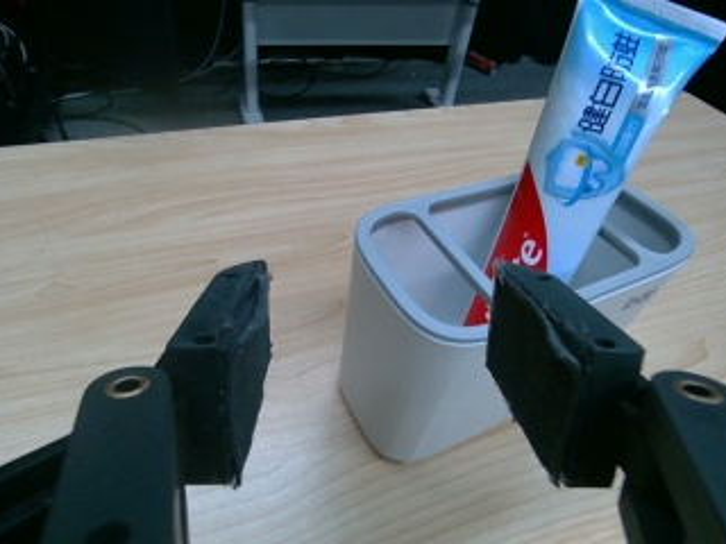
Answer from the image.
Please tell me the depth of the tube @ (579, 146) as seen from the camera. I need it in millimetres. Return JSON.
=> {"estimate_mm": 209}
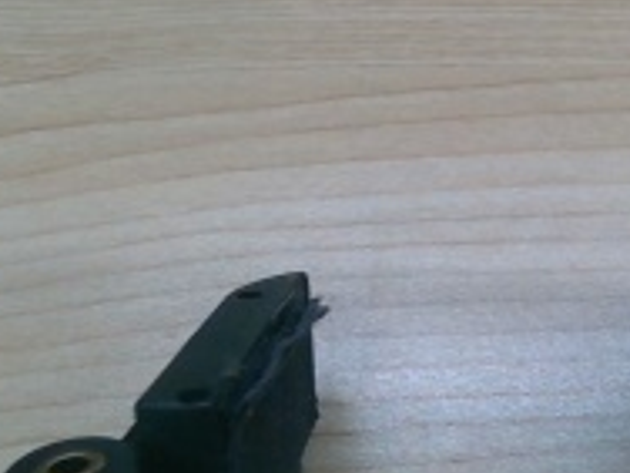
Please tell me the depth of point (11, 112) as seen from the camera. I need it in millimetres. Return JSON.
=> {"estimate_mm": 152}
